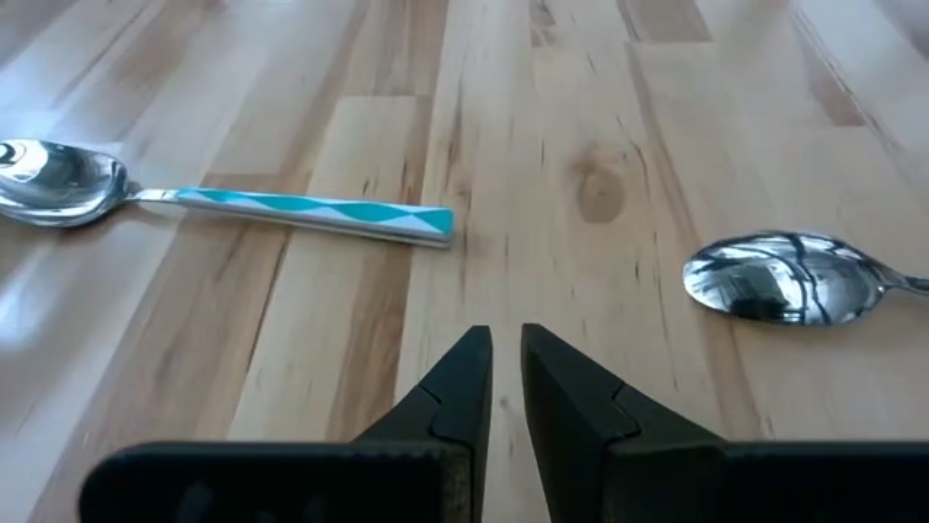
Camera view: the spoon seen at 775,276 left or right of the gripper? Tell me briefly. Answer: Right.
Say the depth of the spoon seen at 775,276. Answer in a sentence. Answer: I'd say 14.1 centimeters.
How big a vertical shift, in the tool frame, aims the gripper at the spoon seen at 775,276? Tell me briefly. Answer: Just 0.4 centimeters up.
